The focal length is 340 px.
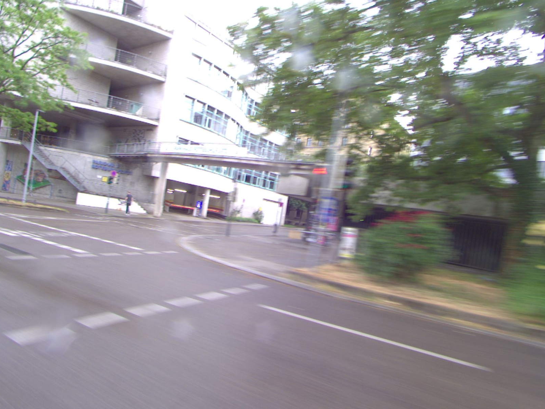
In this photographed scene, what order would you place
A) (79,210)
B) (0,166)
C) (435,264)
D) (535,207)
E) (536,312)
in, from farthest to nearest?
(0,166), (79,210), (535,207), (435,264), (536,312)

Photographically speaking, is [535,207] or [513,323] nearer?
[513,323]

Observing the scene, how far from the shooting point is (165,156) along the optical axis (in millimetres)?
27119

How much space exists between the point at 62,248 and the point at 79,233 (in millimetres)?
4123

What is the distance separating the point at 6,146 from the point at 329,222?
34860 mm

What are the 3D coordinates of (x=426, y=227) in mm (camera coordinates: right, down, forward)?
(3622, 533, 8140)

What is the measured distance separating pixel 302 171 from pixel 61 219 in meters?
13.4

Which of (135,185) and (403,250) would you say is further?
(135,185)

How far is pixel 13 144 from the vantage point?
30.7 m

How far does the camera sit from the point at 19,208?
19.2m

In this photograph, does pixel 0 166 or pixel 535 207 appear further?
pixel 0 166

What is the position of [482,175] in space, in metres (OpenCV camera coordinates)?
(9.14, -1.20, 15.28)

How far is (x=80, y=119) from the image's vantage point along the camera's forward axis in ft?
113

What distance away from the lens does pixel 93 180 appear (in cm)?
3145

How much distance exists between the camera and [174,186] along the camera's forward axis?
158 feet

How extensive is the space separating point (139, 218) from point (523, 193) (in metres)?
23.7

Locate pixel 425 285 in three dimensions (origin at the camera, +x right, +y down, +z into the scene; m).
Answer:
(3.96, 2.03, 8.92)

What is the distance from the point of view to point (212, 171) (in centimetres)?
3810

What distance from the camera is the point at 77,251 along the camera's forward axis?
830 cm

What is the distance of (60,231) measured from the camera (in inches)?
464

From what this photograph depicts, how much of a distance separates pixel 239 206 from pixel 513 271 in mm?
37444

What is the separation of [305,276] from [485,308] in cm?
376

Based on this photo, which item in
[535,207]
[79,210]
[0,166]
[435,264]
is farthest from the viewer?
[0,166]
